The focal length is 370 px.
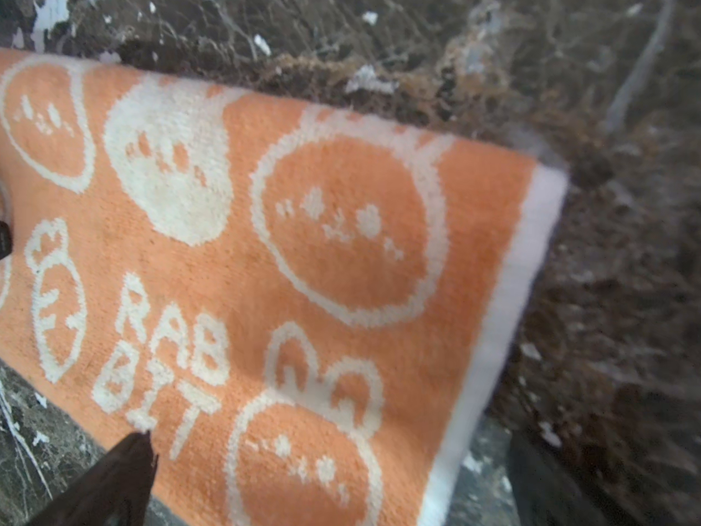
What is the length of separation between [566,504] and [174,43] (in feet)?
0.517

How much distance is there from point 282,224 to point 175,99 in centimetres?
4.7

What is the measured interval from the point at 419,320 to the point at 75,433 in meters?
0.207

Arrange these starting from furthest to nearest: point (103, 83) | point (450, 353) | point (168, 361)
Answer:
point (168, 361) → point (103, 83) → point (450, 353)

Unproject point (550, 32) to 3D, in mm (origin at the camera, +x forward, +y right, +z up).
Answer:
(80, 43, 47)

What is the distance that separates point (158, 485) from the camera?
12.7cm

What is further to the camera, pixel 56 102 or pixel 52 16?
pixel 52 16

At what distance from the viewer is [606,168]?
82 mm

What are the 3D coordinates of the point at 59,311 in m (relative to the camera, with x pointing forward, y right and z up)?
(0.149, -0.121, -0.018)

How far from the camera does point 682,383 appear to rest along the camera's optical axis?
8.6 cm

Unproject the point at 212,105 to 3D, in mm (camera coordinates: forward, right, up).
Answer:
(95, -37, 39)

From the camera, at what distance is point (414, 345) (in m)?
0.089

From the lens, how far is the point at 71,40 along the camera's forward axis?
5.45 inches

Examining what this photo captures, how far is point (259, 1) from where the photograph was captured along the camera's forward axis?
104 mm

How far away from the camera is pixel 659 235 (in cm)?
8.1

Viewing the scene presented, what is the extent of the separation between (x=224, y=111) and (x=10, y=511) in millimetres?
316

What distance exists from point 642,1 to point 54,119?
0.164m

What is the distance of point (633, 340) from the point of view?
87 millimetres

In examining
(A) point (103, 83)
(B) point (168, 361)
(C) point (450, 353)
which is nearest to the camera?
(C) point (450, 353)

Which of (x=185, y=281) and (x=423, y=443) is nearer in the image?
(x=423, y=443)

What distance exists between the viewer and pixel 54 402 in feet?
0.501

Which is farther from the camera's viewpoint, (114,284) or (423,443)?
(114,284)

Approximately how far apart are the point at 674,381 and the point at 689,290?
0.063 feet
